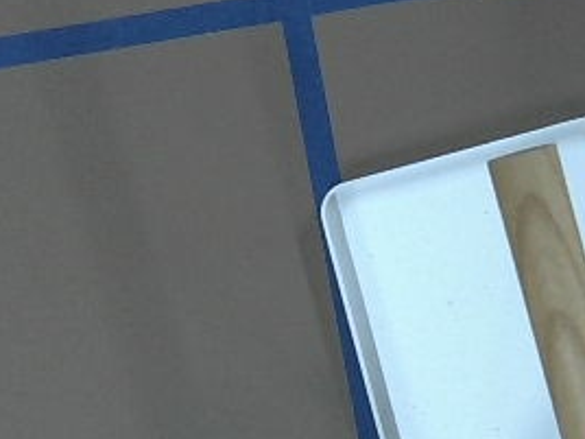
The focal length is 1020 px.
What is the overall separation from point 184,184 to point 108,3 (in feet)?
0.210

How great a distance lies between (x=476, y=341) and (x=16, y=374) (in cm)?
15.1

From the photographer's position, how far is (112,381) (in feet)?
1.106

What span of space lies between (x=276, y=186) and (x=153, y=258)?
0.152 ft

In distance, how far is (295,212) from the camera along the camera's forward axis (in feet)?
1.108

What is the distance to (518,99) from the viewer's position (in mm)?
340

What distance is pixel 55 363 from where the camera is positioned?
0.336 meters

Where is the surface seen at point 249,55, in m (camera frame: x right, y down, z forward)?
(-0.014, -0.054, 0.335)

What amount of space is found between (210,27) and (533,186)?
0.161 metres

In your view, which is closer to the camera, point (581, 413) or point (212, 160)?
point (581, 413)

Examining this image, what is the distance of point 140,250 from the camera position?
0.336 m

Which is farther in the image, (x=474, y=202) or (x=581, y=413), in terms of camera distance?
(x=474, y=202)

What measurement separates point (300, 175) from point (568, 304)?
5.71 inches

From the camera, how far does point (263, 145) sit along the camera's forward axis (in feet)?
1.105

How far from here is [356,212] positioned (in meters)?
0.336

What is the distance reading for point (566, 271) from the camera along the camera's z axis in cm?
20.6

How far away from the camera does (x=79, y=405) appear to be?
0.337 metres

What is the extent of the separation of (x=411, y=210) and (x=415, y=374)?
0.055 meters

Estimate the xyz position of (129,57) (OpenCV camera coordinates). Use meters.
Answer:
(-0.053, -0.053, 0.334)

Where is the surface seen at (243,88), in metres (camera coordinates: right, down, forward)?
(-0.016, -0.043, 0.336)
